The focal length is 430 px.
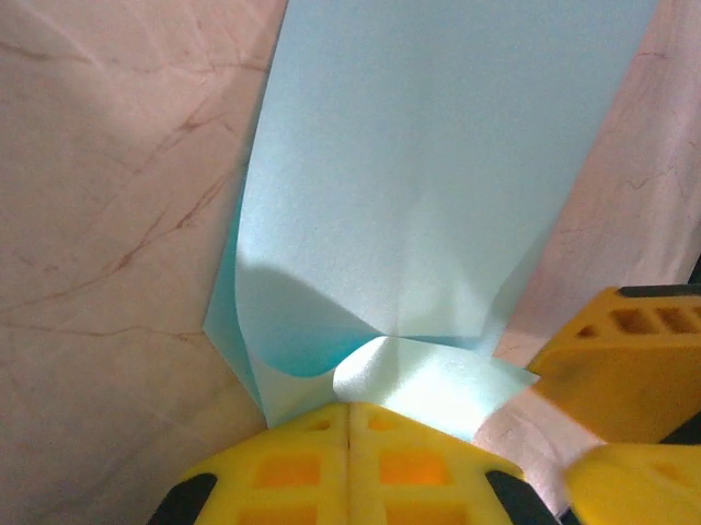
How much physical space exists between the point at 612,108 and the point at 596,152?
1.4cm

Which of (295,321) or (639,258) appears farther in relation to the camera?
(639,258)

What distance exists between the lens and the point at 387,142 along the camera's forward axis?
0.076 m

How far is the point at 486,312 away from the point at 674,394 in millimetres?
58

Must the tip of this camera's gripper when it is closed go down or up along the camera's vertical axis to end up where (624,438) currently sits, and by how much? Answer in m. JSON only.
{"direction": "down", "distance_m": 0.020}

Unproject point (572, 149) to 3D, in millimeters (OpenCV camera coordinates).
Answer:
(67, -34, 126)

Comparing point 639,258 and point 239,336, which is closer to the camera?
point 239,336

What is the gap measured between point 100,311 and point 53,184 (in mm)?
16

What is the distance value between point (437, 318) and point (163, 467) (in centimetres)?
6.8

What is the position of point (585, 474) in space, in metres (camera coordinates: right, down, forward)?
(0.051, 0.044, 0.090)

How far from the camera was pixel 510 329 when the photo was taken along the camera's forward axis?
140 millimetres

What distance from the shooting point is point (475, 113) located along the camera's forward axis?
90 mm

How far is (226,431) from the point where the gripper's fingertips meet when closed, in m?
0.029

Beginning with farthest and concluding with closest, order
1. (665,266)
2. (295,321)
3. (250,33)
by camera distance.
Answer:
(665,266) > (295,321) > (250,33)

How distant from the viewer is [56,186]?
0.150ft

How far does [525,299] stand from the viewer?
14.0 centimetres

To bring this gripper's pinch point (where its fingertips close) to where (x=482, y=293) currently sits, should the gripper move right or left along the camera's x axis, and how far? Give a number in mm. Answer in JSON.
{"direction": "right", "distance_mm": 37}

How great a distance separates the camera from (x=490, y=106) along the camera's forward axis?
0.302 ft

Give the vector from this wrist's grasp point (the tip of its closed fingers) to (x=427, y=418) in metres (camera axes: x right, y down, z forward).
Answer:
(0.022, 0.008, 0.026)

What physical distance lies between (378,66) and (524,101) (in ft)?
0.162

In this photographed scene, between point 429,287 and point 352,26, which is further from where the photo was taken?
point 429,287

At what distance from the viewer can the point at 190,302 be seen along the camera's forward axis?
61 millimetres

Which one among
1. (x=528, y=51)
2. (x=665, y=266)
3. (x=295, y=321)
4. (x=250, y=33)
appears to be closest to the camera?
(x=250, y=33)

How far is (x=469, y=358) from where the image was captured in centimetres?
12.1

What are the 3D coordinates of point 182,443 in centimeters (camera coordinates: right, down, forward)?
(-2.6, 2.9, 6.8)

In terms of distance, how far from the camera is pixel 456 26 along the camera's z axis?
7.7 cm

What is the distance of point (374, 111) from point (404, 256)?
1.23 inches
